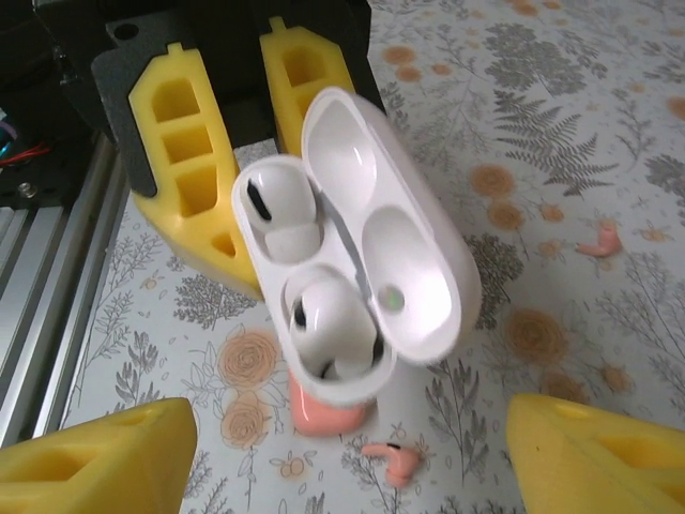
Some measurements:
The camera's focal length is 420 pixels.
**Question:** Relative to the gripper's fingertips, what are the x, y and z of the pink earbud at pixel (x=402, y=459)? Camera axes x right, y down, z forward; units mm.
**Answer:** [31, 77, 137]

